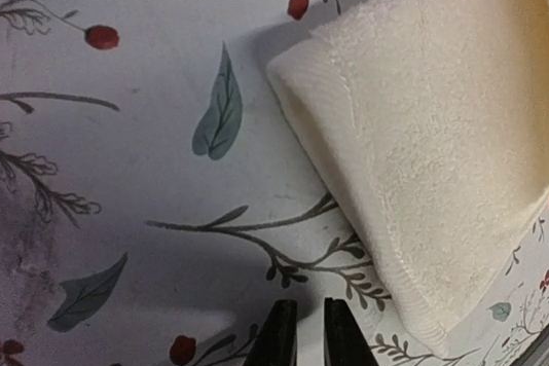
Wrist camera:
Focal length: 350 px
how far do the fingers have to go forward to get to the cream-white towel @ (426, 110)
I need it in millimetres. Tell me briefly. 31 millimetres from the fingertips.
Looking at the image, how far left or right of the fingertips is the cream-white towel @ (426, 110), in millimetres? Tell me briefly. From here, 34 millimetres right.
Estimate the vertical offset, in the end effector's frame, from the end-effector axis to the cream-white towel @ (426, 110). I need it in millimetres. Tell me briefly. Jog 51 millimetres up.
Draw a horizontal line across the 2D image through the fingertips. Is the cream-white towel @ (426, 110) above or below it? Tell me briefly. The cream-white towel @ (426, 110) appears above the fingertips in the 2D image.
